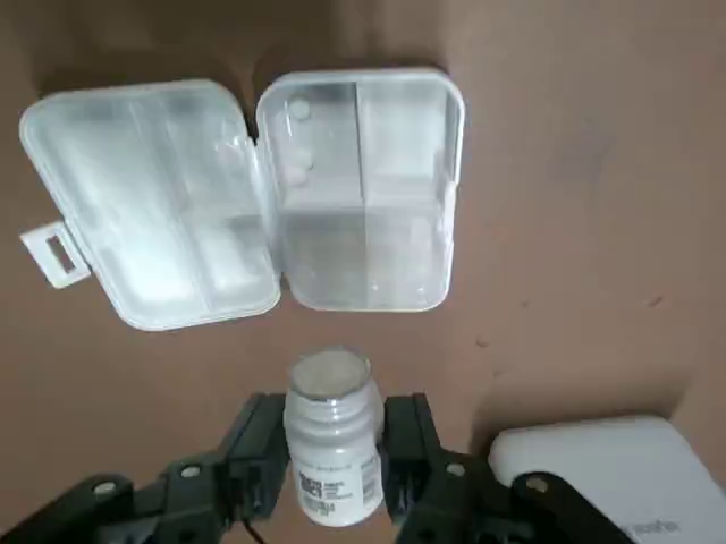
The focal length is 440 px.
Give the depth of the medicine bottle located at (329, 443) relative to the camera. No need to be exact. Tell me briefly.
12 centimetres.

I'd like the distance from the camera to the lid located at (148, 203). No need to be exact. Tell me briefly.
18 centimetres from the camera.

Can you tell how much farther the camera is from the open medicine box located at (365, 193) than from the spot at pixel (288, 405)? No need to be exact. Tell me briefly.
by 5 centimetres

